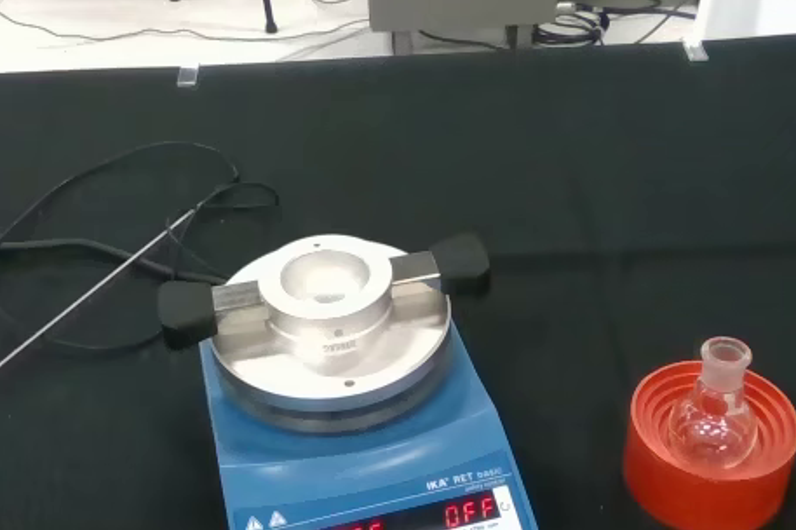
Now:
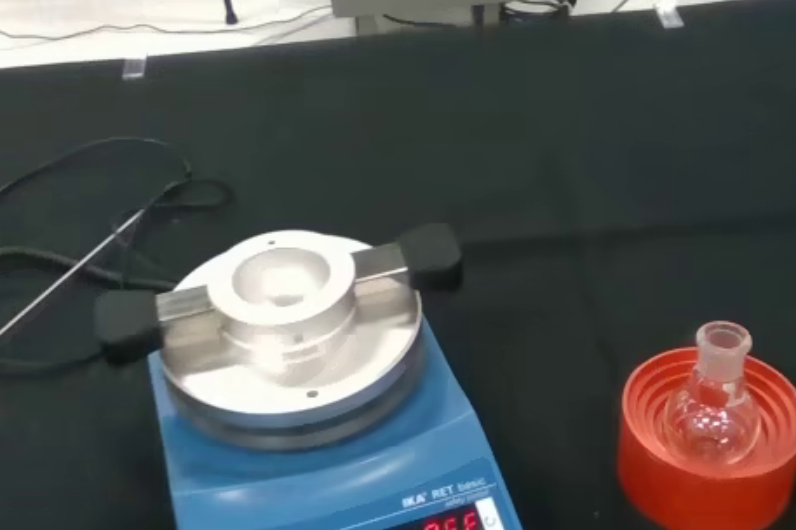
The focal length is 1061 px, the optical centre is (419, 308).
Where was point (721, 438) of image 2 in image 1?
[721, 445]
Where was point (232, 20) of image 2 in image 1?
[272, 29]
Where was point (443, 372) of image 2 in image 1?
[467, 370]
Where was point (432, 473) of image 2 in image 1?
[454, 460]
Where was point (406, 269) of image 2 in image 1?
[439, 275]
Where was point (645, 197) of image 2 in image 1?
[663, 220]
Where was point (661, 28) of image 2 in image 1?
[686, 61]
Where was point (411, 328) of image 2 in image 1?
[441, 329]
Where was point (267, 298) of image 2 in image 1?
[311, 295]
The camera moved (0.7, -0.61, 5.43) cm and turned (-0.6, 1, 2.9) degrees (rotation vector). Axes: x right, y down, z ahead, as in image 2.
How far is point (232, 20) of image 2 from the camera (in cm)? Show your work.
In image 1: (272, 29)
Lens distortion: small
Without the rotation = (272, 29) rotated by (0.6, -1, -2.9) degrees = (238, 25)
Disparity in x = 238 - 232 = 6 px, too small to triangulate
Depth by eye: about 268.2 cm
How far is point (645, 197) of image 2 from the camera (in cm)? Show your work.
In image 1: (663, 220)
Lens distortion: small
Without the rotation = (663, 220) rotated by (0.6, -1, -2.9) degrees = (639, 197)
Disparity in x = 639 - 645 = -6 px, too small to triangulate
Depth by eye: about 79.4 cm
